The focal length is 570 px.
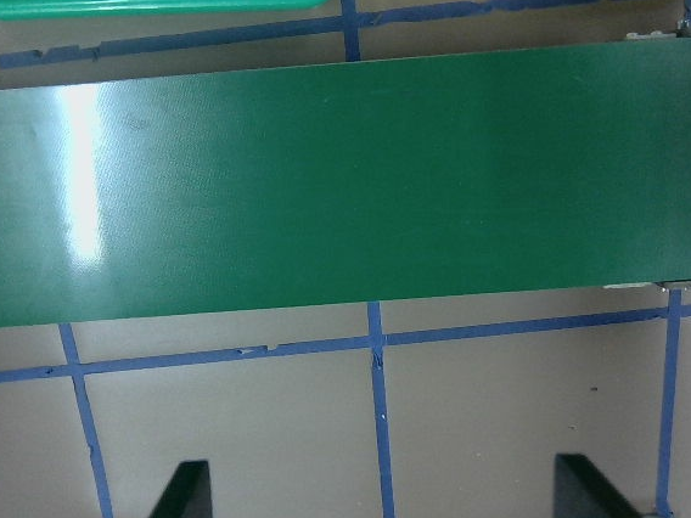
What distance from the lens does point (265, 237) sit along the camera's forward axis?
1.173 ft

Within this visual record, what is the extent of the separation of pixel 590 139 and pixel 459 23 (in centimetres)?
12.4

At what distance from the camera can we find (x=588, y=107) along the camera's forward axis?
343 mm

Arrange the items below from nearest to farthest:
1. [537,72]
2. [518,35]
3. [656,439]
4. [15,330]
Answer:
[537,72]
[518,35]
[15,330]
[656,439]

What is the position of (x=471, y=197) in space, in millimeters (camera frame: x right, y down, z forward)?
(78, -38, 354)

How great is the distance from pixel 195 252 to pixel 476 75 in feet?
0.67

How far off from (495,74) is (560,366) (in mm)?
248

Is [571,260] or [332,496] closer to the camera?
[571,260]

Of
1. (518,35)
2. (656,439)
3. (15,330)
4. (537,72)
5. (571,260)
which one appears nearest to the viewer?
(537,72)

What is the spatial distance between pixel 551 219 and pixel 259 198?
18.3 centimetres

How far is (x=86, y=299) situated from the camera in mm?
364

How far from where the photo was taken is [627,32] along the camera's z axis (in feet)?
1.31

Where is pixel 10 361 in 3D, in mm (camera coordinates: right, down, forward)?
(-272, 83, 453)

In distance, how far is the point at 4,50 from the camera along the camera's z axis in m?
0.39

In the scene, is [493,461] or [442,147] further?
[493,461]

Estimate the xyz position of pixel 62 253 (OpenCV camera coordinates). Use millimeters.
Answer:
(-180, -4, 358)

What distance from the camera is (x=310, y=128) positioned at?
343 mm

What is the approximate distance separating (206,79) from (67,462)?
35.1cm

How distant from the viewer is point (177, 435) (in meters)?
0.47

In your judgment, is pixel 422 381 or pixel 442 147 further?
pixel 422 381

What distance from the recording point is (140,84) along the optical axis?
33.6 centimetres

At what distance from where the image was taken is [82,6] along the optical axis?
1.188ft

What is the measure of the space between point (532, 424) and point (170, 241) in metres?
0.33
